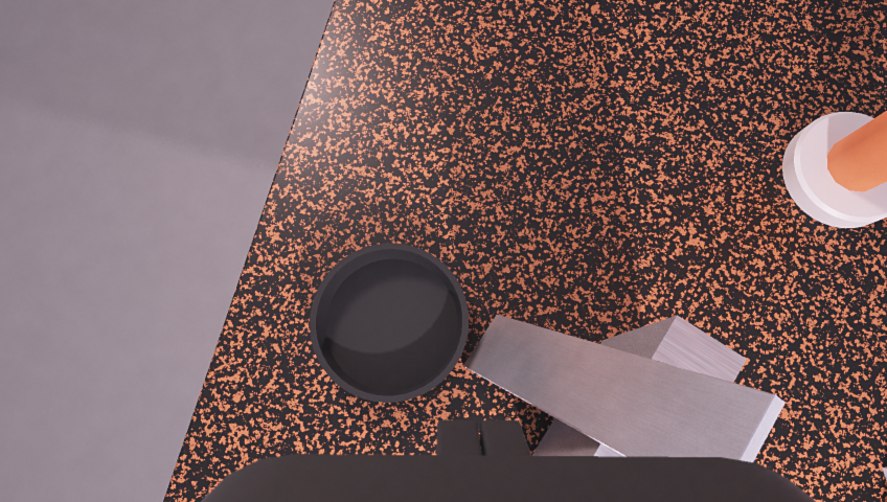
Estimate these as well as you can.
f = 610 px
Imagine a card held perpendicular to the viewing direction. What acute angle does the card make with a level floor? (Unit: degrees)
Approx. 13 degrees.
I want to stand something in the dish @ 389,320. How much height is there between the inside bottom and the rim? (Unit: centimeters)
Approx. 2 cm.
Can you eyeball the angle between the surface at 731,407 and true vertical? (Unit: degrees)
Approx. 24 degrees.
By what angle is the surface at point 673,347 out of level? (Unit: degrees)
Approx. 0 degrees.
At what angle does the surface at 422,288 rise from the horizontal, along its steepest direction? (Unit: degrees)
Approx. 0 degrees.
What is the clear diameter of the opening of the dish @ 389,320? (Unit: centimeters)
Approx. 11 cm.
